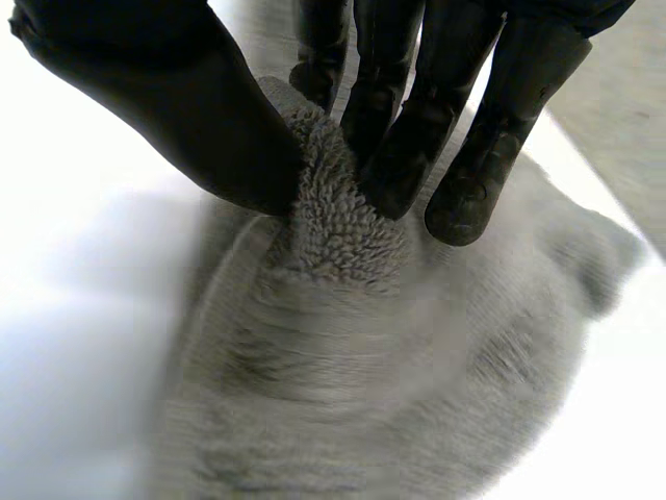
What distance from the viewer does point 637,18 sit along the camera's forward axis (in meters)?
0.666

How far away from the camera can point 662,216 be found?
0.599 m

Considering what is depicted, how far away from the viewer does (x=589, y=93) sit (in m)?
0.711

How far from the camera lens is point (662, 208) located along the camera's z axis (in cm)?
59.9

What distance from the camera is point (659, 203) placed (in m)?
0.603

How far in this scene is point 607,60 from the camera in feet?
2.278

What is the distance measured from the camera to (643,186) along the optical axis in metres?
0.623

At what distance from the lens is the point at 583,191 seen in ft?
1.916
